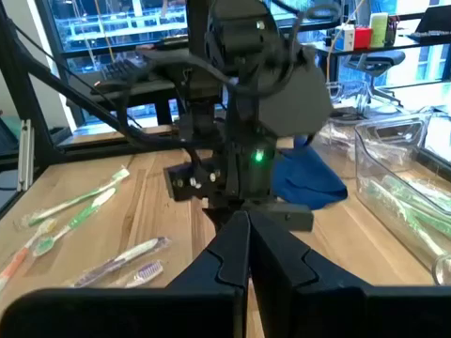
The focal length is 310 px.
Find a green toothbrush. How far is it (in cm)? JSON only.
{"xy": [46, 242], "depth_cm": 42.4}
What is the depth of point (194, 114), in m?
0.685
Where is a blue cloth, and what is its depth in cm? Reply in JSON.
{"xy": [307, 184], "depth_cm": 50.0}
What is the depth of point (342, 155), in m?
0.572
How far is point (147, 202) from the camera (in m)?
0.502
